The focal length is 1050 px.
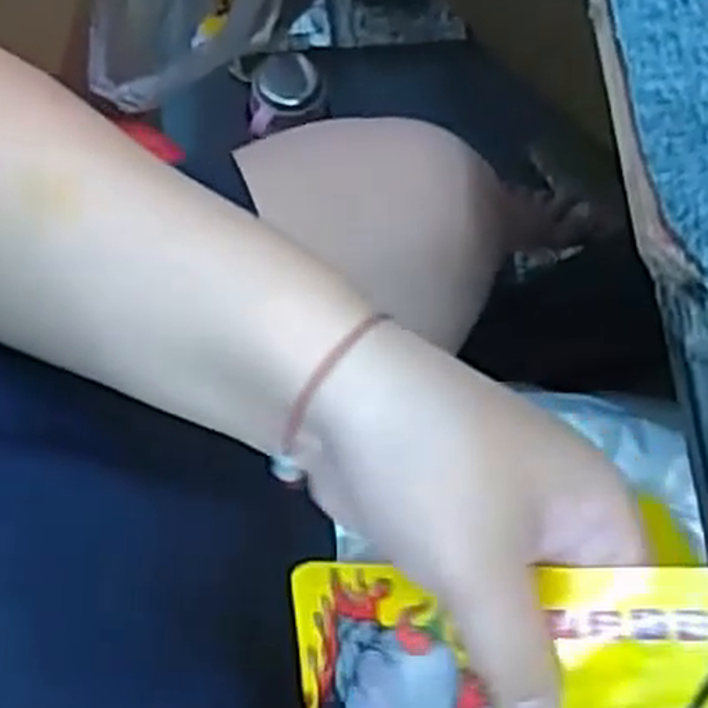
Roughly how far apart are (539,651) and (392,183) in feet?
1.11

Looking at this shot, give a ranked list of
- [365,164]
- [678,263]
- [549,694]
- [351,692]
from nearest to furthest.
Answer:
[549,694]
[351,692]
[678,263]
[365,164]

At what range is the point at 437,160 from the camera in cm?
59.3

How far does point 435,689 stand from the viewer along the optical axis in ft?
1.11

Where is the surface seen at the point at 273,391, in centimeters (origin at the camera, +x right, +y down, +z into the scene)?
(-2.5, 1.1, 32.4)

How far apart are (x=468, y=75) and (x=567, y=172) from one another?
161mm

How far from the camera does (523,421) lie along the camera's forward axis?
1.052ft

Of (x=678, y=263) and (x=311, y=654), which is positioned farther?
(x=678, y=263)

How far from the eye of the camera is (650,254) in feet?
1.38

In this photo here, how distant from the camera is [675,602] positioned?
314 mm

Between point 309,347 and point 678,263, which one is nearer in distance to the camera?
point 309,347

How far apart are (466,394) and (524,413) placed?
0.02m

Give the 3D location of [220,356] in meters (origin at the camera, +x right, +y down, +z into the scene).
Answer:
(-0.042, 0.001, 0.327)

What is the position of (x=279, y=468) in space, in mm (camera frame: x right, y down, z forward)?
(-24, 36, 338)

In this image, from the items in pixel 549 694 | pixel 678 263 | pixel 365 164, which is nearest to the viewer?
pixel 549 694

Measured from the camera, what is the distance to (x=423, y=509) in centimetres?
29.8

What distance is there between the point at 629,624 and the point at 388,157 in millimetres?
337

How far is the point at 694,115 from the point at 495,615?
0.23 meters

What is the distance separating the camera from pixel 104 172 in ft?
1.15

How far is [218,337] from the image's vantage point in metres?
0.33

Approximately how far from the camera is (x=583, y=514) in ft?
1.03

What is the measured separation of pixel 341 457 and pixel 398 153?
31.8 cm

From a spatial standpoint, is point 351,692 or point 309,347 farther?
point 351,692
